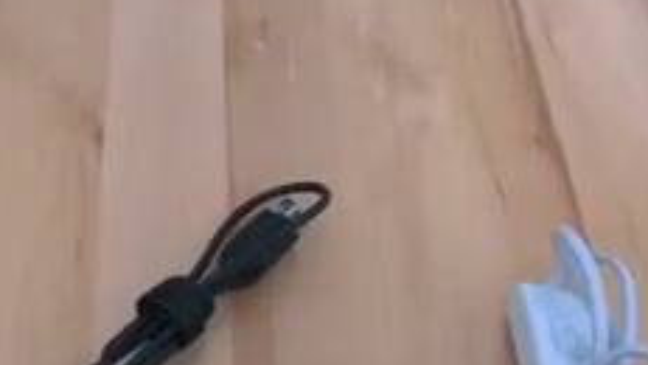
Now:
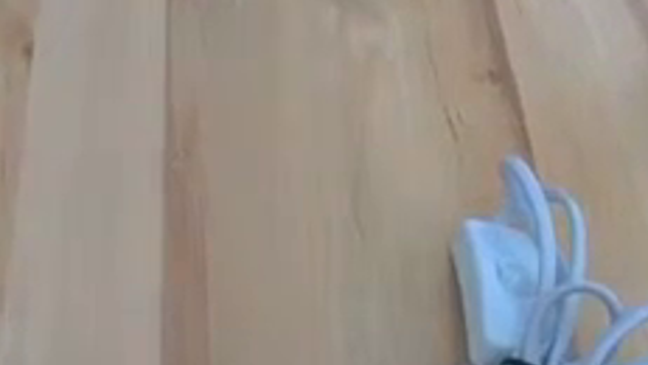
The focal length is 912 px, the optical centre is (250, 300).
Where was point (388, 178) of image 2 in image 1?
[442, 244]
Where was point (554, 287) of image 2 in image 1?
[607, 351]
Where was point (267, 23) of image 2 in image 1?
[321, 100]
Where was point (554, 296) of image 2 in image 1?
[608, 359]
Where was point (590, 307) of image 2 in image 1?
out of view
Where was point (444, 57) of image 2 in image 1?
[491, 124]
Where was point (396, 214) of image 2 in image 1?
[451, 279]
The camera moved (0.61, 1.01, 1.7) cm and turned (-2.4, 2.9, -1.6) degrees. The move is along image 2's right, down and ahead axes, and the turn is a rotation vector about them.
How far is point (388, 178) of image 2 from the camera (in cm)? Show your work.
Same point in image 1: (442, 244)
Lens distortion: small
With the camera's turn undone = (442, 244) rotated by (2.4, -2.9, 1.6) degrees = (397, 211)
Parallax in y = 211 - 178 = 33 px
Pixels from centre = 211 - 300 = -89 px
Depth = (focal length * move down - pixels from centre * move ahead) / parallax = (912 * 1.01 - (-89) * 1.7) / 33 = (921.12 - (-151.3)) / 33 = 1072.42 / 33 = 32.5 cm
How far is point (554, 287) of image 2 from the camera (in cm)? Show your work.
Same point in image 1: (607, 351)
Lens distortion: small
With the camera's turn undone = (607, 351) rotated by (2.4, -2.9, 1.6) degrees = (553, 321)
Parallax in y = 321 - 287 = 34 px
Pixels from centre = 321 - 300 = 21 px
Depth = (focal length * move down - pixels from centre * move ahead) / parallax = (912 * 1.01 - 21 * 1.7) / 34 = (921.12 - 35.7) / 34 = 885.42 / 34 = 26.0 cm
